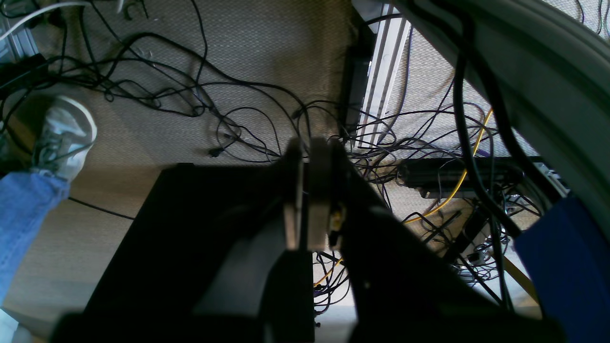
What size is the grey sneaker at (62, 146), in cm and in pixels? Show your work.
Real span ≈ 21.4 cm
Edge pixels: (53, 175), (78, 102)
Span in pixels = sqrt((78 - 53)^2 + (175 - 102)^2) = 77 px
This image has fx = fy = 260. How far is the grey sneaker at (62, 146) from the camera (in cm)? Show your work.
Depth = focal length * real span / span in pixels = 260 * 21.4 / 77 = 72.3 cm
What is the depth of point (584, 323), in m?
0.130
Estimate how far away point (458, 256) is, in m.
1.074
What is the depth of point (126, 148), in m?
0.796
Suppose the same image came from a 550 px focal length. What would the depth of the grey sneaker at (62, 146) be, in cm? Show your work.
Depth = focal length * real span / span in pixels = 550 * 21.4 / 77 = 152.9 cm
